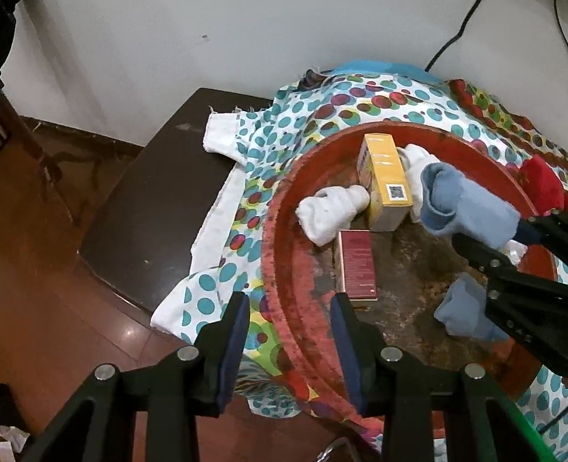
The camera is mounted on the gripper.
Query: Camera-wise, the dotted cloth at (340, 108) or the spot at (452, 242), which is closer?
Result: Comparing the dotted cloth at (340, 108) and the spot at (452, 242), the smaller distance from the camera belongs to the spot at (452, 242).
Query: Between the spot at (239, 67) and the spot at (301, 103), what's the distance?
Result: The Euclidean distance from the spot at (239, 67) to the spot at (301, 103) measures 9.0 inches.
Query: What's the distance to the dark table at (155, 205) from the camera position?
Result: The photo places the dark table at (155, 205) at a depth of 18.1 inches.
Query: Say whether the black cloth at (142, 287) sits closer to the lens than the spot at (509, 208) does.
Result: There isn't a black cloth in this view.
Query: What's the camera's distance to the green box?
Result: I don't see the green box anywhere in the frame.
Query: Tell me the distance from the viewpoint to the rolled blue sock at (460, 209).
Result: The estimated depth of the rolled blue sock at (460, 209) from the camera is 7.0 inches.
